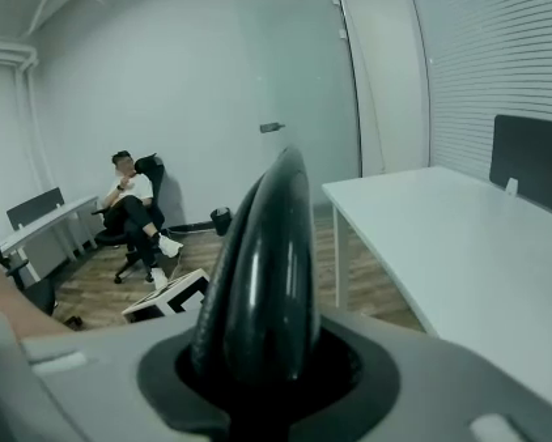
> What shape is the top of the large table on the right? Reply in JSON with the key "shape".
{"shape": "rectangular"}
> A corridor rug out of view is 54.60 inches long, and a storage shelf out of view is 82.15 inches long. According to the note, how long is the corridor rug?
54.60 inches
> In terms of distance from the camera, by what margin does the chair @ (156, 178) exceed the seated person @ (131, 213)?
0.59 m
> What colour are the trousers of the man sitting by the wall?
Black
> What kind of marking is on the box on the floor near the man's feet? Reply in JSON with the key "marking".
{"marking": "bold black and white pattern"}
